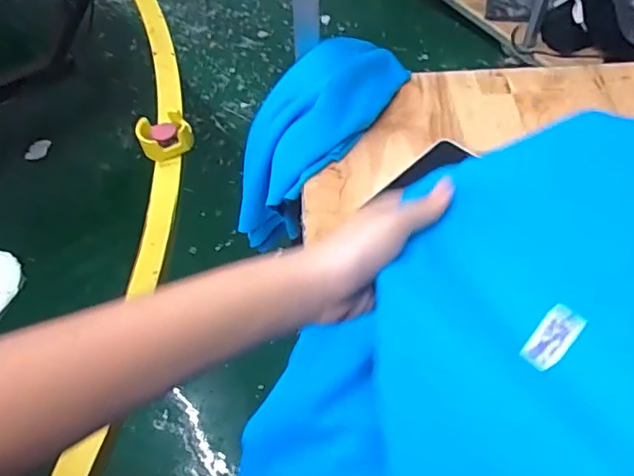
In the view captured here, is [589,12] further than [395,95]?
Yes

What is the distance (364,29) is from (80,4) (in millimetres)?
1168

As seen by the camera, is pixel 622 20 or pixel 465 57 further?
pixel 465 57

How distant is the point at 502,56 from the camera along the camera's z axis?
1975 millimetres

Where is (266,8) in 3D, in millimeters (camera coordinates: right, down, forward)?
(-214, -974, 2338)

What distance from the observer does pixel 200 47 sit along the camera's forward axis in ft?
7.150

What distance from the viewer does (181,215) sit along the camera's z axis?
1.641m

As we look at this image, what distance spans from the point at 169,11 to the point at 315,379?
2.332 m

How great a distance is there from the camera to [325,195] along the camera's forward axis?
59.9 centimetres

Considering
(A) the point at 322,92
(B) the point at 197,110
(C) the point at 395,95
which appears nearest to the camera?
(A) the point at 322,92

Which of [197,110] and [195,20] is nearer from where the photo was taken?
[197,110]

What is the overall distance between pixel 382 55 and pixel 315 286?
0.452m

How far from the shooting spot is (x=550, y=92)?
68.2 cm

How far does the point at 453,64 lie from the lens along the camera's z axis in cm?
205.2

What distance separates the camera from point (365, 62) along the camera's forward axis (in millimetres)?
645

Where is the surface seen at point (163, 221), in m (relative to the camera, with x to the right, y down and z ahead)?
(-0.223, -0.024, 0.800)

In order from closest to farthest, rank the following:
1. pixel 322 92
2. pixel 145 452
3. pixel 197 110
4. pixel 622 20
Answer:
pixel 322 92, pixel 145 452, pixel 622 20, pixel 197 110

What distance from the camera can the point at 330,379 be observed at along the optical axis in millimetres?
393

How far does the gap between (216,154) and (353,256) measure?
1585mm

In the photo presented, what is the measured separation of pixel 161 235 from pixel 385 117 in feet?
1.150

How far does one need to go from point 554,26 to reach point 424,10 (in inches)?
24.02

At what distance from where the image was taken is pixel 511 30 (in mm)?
1962

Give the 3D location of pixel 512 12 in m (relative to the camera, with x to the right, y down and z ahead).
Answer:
(0.687, -0.795, 1.964)
